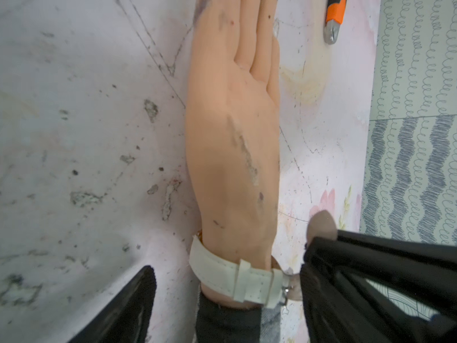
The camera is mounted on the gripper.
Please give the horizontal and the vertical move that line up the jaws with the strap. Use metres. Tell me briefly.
You'd go 0.010 meters to the right and 0.006 meters down.
